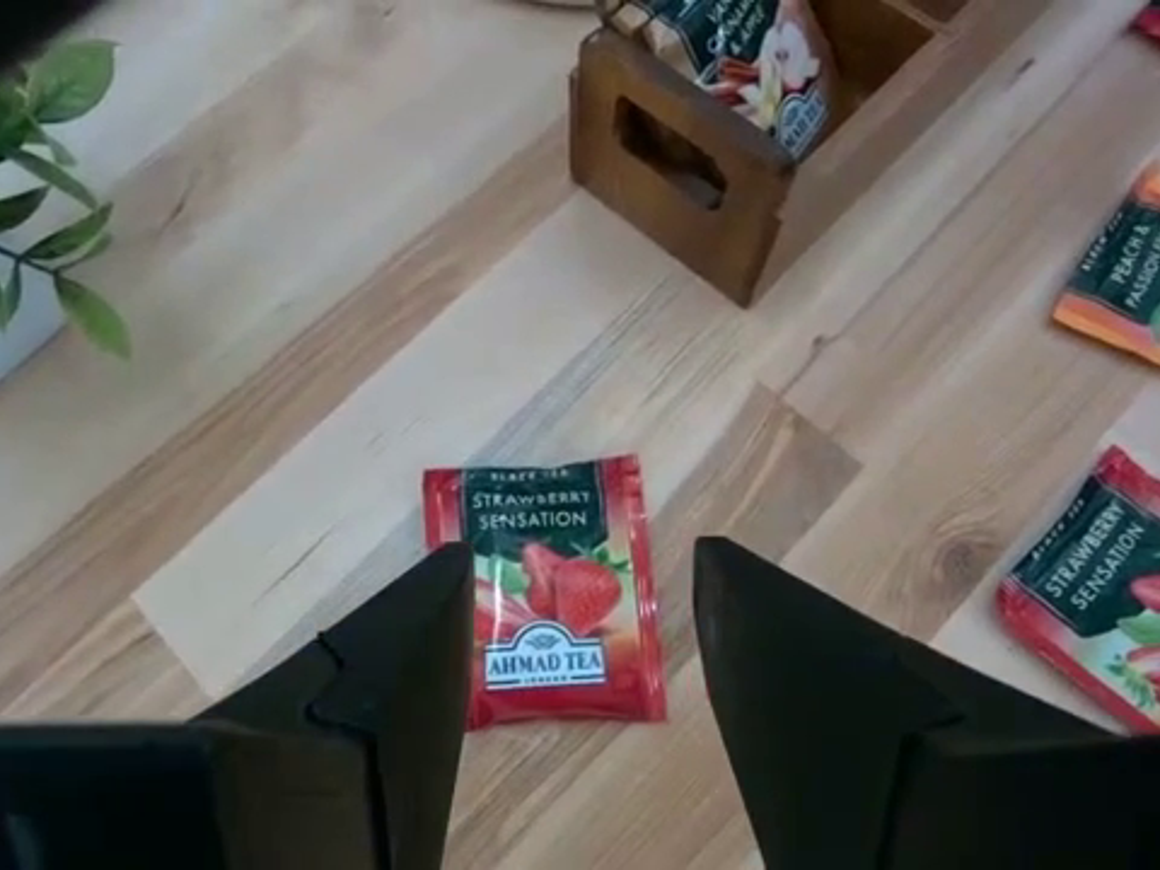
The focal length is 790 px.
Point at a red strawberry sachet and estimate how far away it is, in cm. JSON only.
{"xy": [552, 520], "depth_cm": 22.9}
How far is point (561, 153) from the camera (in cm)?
27.6
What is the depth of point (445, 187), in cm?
27.5
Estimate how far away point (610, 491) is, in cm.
23.2
